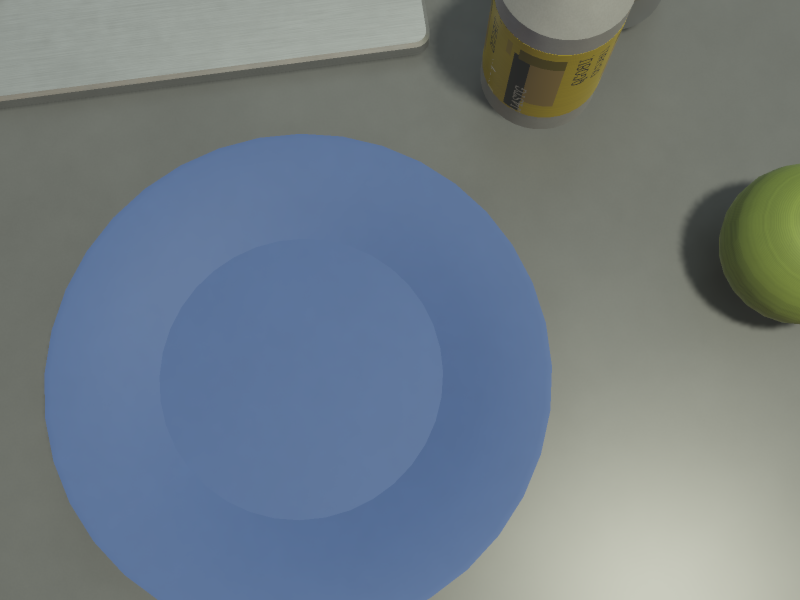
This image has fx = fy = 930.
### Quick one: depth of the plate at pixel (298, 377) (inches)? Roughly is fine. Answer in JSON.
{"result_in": 18}

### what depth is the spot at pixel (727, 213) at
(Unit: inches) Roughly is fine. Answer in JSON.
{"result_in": 18}

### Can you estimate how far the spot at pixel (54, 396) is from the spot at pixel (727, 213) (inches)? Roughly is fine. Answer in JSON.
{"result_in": 13}

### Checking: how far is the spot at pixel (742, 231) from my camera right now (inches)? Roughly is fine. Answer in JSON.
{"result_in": 17}

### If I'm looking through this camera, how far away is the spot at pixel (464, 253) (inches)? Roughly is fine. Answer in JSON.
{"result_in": 18}

